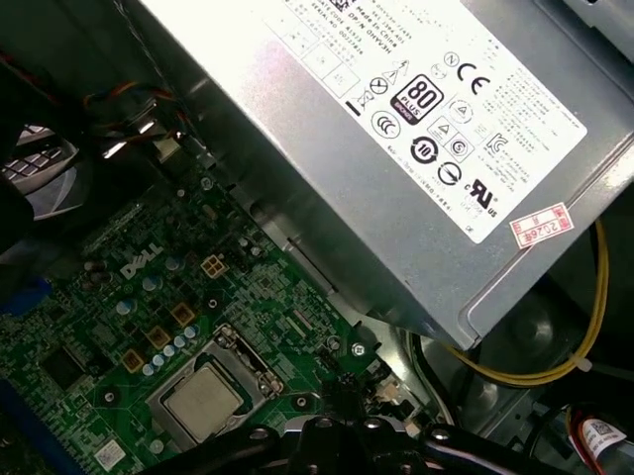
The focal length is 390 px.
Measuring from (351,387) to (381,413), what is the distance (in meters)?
0.094

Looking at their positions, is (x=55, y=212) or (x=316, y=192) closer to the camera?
(x=316, y=192)

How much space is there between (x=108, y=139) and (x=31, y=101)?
50 millimetres

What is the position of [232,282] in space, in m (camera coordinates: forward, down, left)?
(0.228, 0.023, 0.050)

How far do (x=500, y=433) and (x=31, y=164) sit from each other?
28.5 centimetres

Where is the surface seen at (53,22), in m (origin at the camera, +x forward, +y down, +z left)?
(0.125, -0.071, 0.085)

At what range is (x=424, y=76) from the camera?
97 mm

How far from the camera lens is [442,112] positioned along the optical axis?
9.7cm

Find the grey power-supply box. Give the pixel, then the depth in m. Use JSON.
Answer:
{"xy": [417, 148], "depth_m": 0.095}

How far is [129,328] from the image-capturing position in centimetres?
22.0

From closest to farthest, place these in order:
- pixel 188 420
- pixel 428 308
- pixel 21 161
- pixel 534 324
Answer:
pixel 428 308, pixel 21 161, pixel 188 420, pixel 534 324

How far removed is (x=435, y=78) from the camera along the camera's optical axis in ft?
0.320

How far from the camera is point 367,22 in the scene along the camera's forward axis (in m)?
0.098

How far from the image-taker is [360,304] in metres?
0.200

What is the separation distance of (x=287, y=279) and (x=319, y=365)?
0.053 m

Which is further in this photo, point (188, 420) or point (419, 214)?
point (188, 420)

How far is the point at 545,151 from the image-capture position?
97 mm

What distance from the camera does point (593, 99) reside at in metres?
0.099
